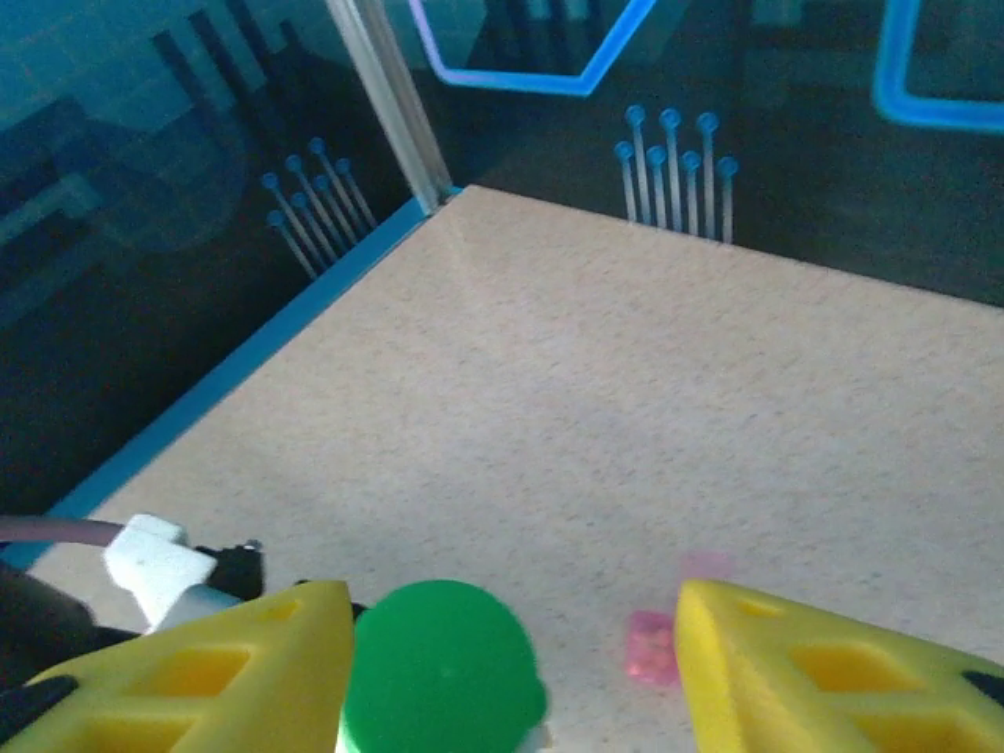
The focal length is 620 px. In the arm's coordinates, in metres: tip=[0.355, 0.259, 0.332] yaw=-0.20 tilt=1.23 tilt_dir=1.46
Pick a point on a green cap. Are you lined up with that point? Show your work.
Green cap: pixel (443, 661)
Where the gripper would land if it went straight down: (560, 687)
Gap right in the image ≈ -0.022 m
Gap up in the image ≈ 0.004 m
Image right, in the arm's axes = (cos(yaw), sin(yaw)) = (cos(-0.20), sin(-0.20)) = (0.980, -0.199)
Image up, in the arm's axes = (-sin(yaw), cos(yaw)) = (0.199, 0.980)
Move = gap right * image right + gap up * image up = -0.022 * (0.980, -0.199) + 0.004 * (0.199, 0.980) = (-0.021, 0.008) m
Target = tip + move = (0.355, 0.259) + (-0.021, 0.008) = (0.334, 0.267) m
Length of the move = sqrt((-0.021)^2 + 0.008^2) = 0.022 m
Lined up (within 0.02 m)? 0.022 >= 0.02, so no
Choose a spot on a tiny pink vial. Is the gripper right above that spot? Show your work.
Tiny pink vial: pixel (651, 647)
Where the gripper would land if it went straight down: (560, 687)
Gap right in the image ≈ 0.009 m
Gap up in the image ≈ 0.100 m
Image right, in the arm's axes = (cos(yaw), sin(yaw)) = (cos(-0.20), sin(-0.20)) = (0.980, -0.199)
Image up, in the arm's axes = (-sin(yaw), cos(yaw)) = (0.199, 0.980)
Move = gap right * image right + gap up * image up = 0.009 * (0.980, -0.199) + 0.100 * (0.199, 0.980) = (0.029, 0.096) m
Target = tip + move = (0.355, 0.259) + (0.029, 0.096) = (0.384, 0.355) m
Length of the move = sqrt(0.029^2 + 0.096^2) = 0.100 m
Lined up (within 0.02 m)? 0.100 >= 0.02, so no
